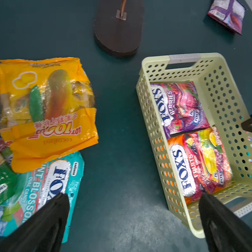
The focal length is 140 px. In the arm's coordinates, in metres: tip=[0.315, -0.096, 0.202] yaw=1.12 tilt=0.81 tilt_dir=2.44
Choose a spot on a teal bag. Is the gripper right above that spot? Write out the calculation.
Teal bag: at (57, 181)
Going straight down, the gripper lands at: (108, 181)
Error right in the image: about -0.086 m
Error up in the image: about 0.003 m
Image right, in the arm's axes = (cos(yaw), sin(yaw)) = (cos(1.12), sin(1.12)) = (0.436, 0.900)
Image up, in the arm's axes = (-sin(yaw), cos(yaw)) = (-0.900, 0.436)
Move = error right * image right + error up * image up = -0.086 * (0.436, 0.900) + 0.003 * (-0.900, 0.436) = (-0.040, -0.076) m
Goal = tip + move = (0.315, -0.096) + (-0.040, -0.076) = (0.275, -0.172) m
Distance to move = sqrt((-0.040)^2 + (-0.076)^2) = 0.086 m
Lined up (within 0.02 m)? 0.086 >= 0.02, so no
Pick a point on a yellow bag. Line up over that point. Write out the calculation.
Yellow bag: at (48, 113)
Going straight down, the gripper lands at: (108, 181)
Error right in the image: about -0.109 m
Error up in the image: about 0.103 m
Image right, in the arm's axes = (cos(yaw), sin(yaw)) = (cos(1.12), sin(1.12)) = (0.436, 0.900)
Image up, in the arm's axes = (-sin(yaw), cos(yaw)) = (-0.900, 0.436)
Move = error right * image right + error up * image up = -0.109 * (0.436, 0.900) + 0.103 * (-0.900, 0.436) = (-0.140, -0.053) m
Goal = tip + move = (0.315, -0.096) + (-0.140, -0.053) = (0.175, -0.149) m
Distance to move = sqrt((-0.140)^2 + (-0.053)^2) = 0.150 m
Lined up before the move (within 0.02 m)? 0.150 >= 0.02, so no
